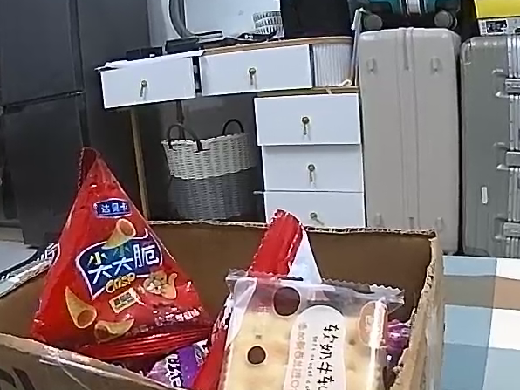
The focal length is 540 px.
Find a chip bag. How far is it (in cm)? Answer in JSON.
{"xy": [115, 297], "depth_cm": 22.6}
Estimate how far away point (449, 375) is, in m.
0.323
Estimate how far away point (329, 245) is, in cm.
28.7
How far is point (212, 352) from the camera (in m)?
0.206
